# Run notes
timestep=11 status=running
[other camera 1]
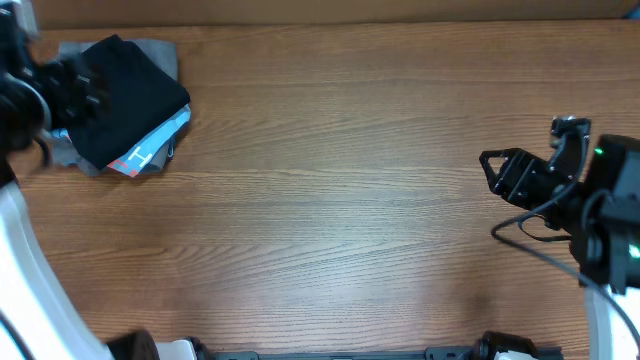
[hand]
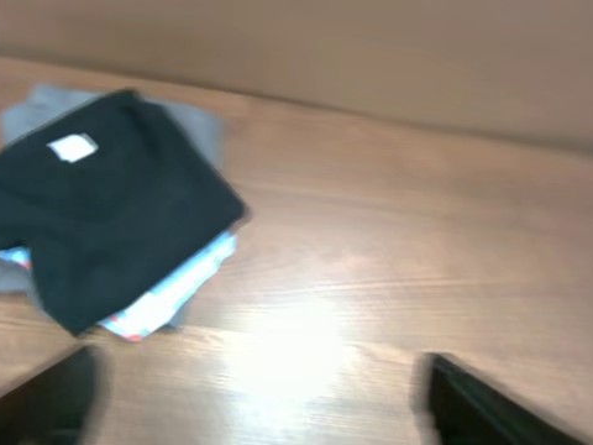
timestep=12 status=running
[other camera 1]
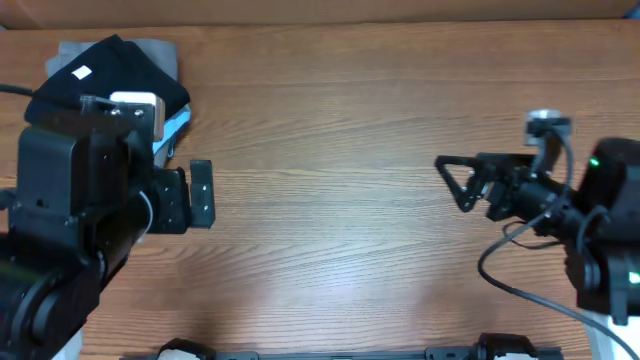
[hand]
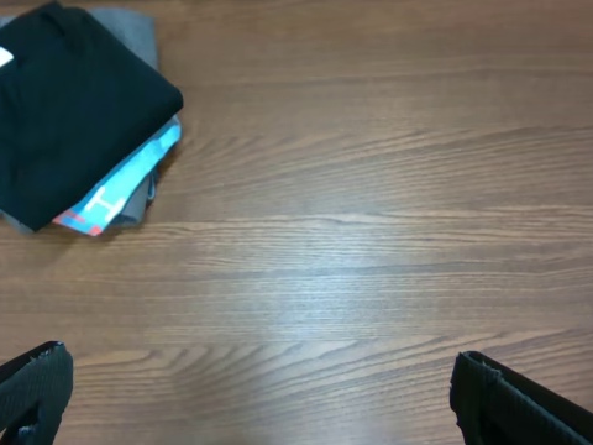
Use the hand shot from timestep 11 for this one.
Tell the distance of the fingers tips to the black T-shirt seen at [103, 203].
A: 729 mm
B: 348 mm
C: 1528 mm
B
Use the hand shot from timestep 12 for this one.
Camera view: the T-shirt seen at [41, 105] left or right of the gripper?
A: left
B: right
A
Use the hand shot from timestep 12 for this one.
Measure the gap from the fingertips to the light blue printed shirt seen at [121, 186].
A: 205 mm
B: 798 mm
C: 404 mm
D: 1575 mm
C
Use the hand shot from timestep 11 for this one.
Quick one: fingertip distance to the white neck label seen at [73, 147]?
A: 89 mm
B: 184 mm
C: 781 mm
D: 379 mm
D
